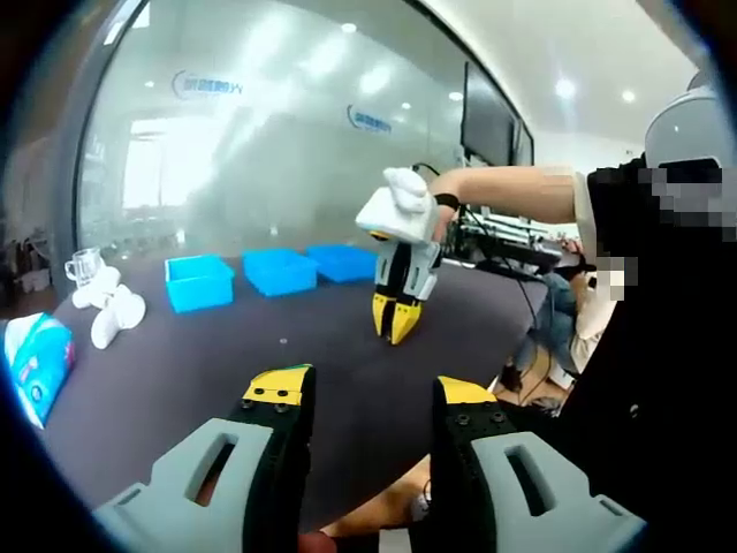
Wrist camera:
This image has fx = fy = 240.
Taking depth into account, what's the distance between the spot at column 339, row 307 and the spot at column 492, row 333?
Approx. 24.8 centimeters.

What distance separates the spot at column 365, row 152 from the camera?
Approx. 90.9 centimeters.

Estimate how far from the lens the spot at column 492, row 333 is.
Approx. 33.3 centimeters.

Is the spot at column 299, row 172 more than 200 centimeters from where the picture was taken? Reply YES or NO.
NO.

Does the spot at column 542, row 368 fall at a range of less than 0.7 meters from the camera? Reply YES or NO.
NO.

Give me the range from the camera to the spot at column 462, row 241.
Approx. 88.4 centimeters.

